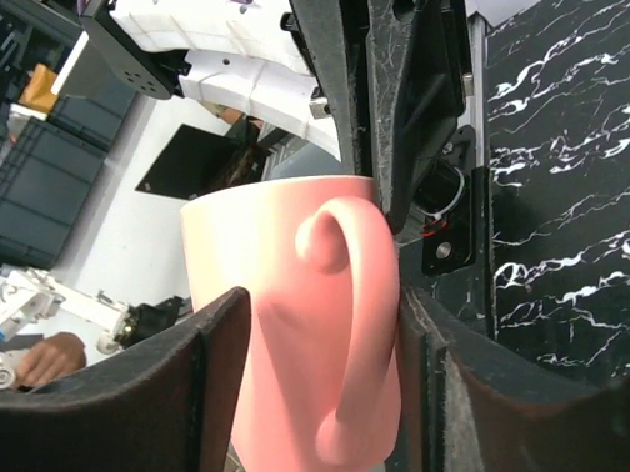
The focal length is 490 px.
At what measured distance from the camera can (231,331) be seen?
12.2cm

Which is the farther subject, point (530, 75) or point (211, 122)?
point (211, 122)

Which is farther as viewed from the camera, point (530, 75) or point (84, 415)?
point (530, 75)

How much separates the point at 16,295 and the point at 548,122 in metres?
0.906

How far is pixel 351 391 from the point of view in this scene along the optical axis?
0.460 feet

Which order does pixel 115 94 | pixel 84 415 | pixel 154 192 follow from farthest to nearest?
pixel 115 94 → pixel 154 192 → pixel 84 415

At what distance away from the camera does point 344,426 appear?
0.150 m

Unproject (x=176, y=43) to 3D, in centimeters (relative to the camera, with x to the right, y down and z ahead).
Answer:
(-11.7, -16.4, 42.5)

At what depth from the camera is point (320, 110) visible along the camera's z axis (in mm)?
474

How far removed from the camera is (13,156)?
2.078 metres

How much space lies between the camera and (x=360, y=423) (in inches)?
5.88

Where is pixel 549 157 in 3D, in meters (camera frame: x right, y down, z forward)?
(0.241, -0.080, 0.489)

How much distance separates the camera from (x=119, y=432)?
62 millimetres

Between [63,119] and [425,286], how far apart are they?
7.187ft

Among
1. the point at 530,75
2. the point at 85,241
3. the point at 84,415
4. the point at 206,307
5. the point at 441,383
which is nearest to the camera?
the point at 84,415

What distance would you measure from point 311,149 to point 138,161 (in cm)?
165.0

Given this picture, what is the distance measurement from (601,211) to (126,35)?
441 mm

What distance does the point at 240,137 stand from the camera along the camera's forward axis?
1590 millimetres

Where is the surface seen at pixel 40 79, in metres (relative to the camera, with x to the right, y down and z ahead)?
(-1.271, -0.729, 2.361)

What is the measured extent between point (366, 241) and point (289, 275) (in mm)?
38

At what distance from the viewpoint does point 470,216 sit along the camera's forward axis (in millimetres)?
538

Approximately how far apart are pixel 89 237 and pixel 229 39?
6.501ft
